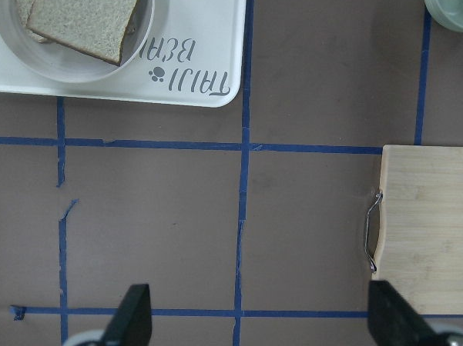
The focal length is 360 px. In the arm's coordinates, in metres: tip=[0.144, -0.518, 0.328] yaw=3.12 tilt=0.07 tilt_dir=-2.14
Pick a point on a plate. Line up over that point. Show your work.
Plate: pixel (56, 61)
Spot straight below the gripper: (231, 191)
Gap right in the image ≈ -0.222 m
Gap up in the image ≈ 0.178 m
Image right, in the arm's axes = (cos(yaw), sin(yaw)) = (cos(3.12), sin(3.12)) = (-1.000, 0.022)
Image up, in the arm's axes = (-sin(yaw), cos(yaw)) = (-0.022, -1.000)
Move = gap right × image right + gap up × image up = -0.222 × (-1.000, 0.022) + 0.178 × (-0.022, -1.000) = (0.218, -0.183) m
New position = tip + move = (0.144, -0.518) + (0.218, -0.183) = (0.362, -0.701) m
Distance to move = √(0.218² + (-0.183)²) = 0.285 m
Lined up to begin with (within 0.02 m)? 0.285 ≥ 0.02, so no
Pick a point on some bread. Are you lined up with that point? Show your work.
Bread: pixel (84, 13)
Spot straight below the gripper: (231, 191)
Gap right in the image ≈ -0.168 m
Gap up in the image ≈ 0.222 m
Image right, in the arm's axes = (cos(yaw), sin(yaw)) = (cos(3.12), sin(3.12)) = (-1.000, 0.022)
Image up, in the arm's axes = (-sin(yaw), cos(yaw)) = (-0.022, -1.000)
Move = gap right × image right + gap up × image up = -0.168 × (-1.000, 0.022) + 0.222 × (-0.022, -1.000) = (0.163, -0.226) m
New position = tip + move = (0.144, -0.518) + (0.163, -0.226) = (0.307, -0.744) m
Distance to move = √(0.163² + (-0.226)²) = 0.279 m
Lined up (within 0.02 m)? 0.279 ≥ 0.02, so no
